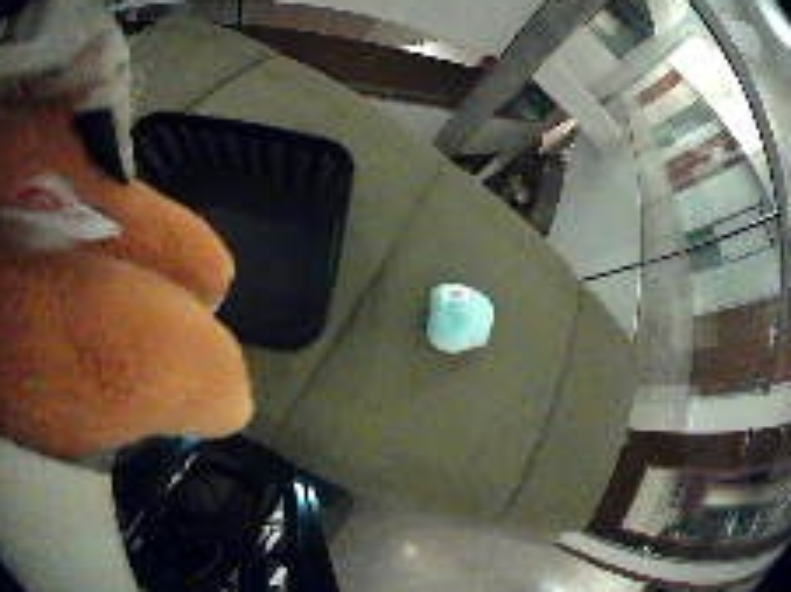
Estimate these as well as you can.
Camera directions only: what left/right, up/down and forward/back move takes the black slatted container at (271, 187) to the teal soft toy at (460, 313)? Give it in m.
Right by 0.332 meters, then down by 0.226 meters, then back by 0.035 meters.
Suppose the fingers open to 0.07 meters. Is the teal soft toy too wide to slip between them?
Yes.
